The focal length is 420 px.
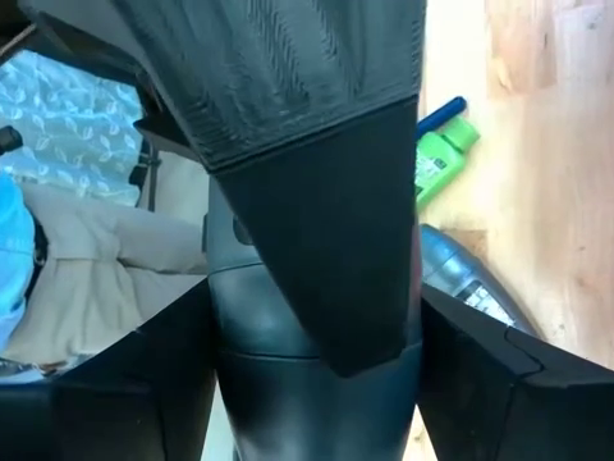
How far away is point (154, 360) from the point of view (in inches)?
2.48

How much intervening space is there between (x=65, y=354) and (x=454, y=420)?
31.87 inches

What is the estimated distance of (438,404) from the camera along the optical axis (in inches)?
3.31

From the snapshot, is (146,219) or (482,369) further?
(146,219)

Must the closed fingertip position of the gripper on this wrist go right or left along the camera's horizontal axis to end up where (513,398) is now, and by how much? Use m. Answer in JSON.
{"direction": "right", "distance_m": 0.028}

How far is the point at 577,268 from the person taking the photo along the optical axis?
0.863ft

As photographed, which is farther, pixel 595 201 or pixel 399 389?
pixel 595 201

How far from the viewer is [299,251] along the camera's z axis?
60 millimetres

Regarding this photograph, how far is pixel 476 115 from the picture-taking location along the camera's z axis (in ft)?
1.024

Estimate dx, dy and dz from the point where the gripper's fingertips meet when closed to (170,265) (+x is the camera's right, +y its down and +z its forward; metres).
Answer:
(-0.301, 0.059, 0.783)

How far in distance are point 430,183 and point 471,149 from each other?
1.60 inches

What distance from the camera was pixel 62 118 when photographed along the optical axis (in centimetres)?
198.0

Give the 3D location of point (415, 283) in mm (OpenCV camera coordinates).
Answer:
(19, 9, 76)

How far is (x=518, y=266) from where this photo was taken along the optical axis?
284mm

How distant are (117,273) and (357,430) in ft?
2.661

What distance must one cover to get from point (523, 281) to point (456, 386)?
233 millimetres

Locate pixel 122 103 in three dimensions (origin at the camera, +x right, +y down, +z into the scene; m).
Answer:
(-1.016, -0.699, 2.207)

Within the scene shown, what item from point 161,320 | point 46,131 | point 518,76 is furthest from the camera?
point 46,131

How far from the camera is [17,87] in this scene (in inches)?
73.88

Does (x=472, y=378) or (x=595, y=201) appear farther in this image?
(x=595, y=201)

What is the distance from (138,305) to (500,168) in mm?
741

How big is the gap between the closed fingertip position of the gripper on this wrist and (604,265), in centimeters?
22.4

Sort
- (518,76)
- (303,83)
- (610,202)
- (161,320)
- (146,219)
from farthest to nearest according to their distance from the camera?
(146,219) > (518,76) > (610,202) > (161,320) > (303,83)

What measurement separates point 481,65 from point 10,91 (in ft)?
7.327

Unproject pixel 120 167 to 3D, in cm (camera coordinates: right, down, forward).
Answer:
(-98.8, -33.6, 213.8)

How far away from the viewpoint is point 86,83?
2.098 meters

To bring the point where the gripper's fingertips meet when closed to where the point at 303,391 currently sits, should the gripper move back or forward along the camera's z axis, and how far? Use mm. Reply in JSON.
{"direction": "back", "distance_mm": 35}
